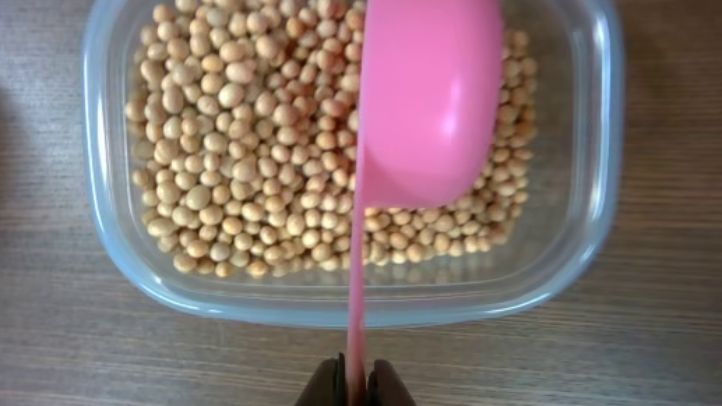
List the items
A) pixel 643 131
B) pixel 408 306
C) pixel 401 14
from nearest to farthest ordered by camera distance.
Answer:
pixel 401 14 < pixel 408 306 < pixel 643 131

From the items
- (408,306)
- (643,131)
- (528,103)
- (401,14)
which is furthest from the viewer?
(643,131)

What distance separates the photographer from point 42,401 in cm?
22.3

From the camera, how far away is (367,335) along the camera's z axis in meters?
0.214

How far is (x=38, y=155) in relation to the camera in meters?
0.213

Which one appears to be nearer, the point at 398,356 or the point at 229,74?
the point at 229,74

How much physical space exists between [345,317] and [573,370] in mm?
134

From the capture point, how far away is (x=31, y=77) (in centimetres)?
21.0

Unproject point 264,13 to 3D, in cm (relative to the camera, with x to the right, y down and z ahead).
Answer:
(-3.0, -6.0, 14.4)

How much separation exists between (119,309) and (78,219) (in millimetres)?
47

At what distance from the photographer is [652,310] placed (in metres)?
0.208

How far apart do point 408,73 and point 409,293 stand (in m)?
0.071

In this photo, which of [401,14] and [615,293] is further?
[615,293]

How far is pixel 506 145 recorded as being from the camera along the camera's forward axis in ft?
0.565

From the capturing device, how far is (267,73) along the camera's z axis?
0.148 metres

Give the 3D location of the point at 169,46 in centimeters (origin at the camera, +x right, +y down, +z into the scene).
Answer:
(-5.9, -4.8, 14.0)

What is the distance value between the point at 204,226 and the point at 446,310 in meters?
0.082

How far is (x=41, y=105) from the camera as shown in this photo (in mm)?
211

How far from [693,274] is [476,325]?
101mm

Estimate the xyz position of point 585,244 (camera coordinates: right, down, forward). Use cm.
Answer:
(6.7, 1.3, 13.5)

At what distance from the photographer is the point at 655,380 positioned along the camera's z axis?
0.690 feet

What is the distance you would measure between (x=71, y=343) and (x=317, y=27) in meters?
0.195

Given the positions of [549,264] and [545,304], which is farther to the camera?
[545,304]
